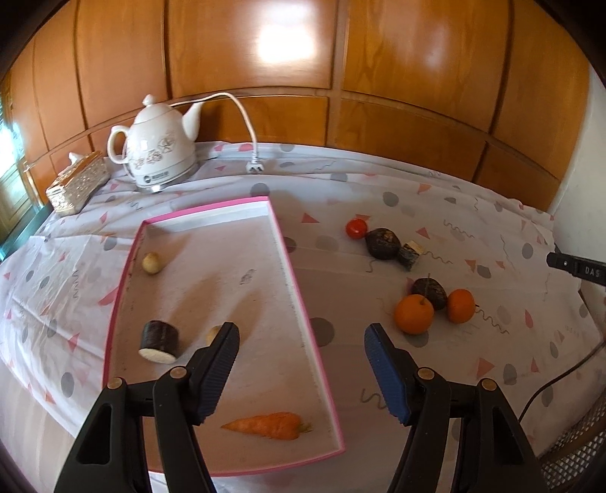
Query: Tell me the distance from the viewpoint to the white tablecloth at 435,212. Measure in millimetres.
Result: I'd estimate 366 millimetres.
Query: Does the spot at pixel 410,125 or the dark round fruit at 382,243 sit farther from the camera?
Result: The spot at pixel 410,125 is farther.
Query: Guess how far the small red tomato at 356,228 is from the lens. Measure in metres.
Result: 0.29 metres or so.
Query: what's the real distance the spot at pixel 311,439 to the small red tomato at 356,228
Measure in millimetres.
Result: Close to 242 millimetres.
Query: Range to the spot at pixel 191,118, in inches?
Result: Looks like 14 inches.
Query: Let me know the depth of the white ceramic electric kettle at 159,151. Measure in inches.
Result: Estimated at 13 inches.
